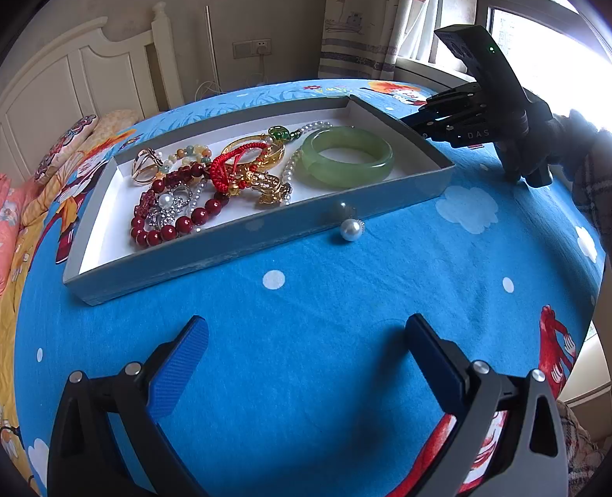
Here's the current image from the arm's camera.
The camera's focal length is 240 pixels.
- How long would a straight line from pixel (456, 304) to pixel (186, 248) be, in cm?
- 15.5 centimeters.
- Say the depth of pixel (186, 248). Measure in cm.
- 11.6 centimeters.
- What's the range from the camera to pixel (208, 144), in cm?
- 22.5 centimeters.
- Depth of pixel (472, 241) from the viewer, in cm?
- 14.7 centimeters.
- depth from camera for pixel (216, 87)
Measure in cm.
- 83.0 centimeters.
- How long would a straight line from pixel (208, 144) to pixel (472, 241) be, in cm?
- 26.1 centimeters.
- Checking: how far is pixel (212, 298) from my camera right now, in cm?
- 12.4 centimeters.
